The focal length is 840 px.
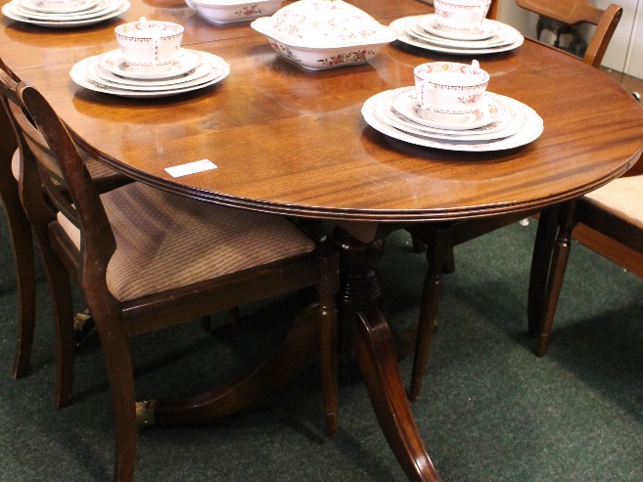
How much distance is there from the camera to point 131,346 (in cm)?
204

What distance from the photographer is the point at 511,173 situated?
1.26 meters

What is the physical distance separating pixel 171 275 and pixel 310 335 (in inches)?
15.3

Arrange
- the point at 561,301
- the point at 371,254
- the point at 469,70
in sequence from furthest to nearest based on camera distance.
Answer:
the point at 561,301
the point at 371,254
the point at 469,70

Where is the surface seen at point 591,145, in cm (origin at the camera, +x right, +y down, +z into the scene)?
(44, -16, 137)

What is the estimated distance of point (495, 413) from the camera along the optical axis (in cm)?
187

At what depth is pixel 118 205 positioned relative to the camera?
1.61 meters

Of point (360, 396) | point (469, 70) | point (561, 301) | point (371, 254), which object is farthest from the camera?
point (561, 301)

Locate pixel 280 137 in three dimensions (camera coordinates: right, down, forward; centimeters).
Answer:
(-7, -17, 136)

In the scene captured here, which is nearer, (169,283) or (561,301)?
(169,283)

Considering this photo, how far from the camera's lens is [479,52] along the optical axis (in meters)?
1.74

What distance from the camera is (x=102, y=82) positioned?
147 centimetres

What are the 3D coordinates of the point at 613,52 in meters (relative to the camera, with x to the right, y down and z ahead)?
(0.94, -0.61, 2.71)

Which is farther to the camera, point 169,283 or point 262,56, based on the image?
point 262,56

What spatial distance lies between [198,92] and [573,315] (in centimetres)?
123

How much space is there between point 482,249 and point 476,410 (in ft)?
2.49

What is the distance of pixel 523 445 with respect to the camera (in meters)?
1.78

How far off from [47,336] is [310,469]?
781 millimetres

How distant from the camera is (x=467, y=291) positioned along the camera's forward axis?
232 centimetres

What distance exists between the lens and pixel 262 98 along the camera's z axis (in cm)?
151

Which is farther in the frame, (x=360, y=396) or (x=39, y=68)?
(x=360, y=396)

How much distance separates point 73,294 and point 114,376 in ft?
2.85

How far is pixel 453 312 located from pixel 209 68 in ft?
3.32
